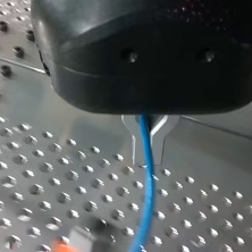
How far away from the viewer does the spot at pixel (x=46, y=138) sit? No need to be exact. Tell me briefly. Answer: Roughly 11 inches.
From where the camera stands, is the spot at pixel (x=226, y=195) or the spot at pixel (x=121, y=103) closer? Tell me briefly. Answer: That's the spot at pixel (x=121, y=103).
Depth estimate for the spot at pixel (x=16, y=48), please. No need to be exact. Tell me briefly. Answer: Roughly 13 inches.
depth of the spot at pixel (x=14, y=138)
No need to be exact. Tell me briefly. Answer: Roughly 10 inches.
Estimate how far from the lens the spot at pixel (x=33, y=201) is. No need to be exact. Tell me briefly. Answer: Approximately 9 inches.
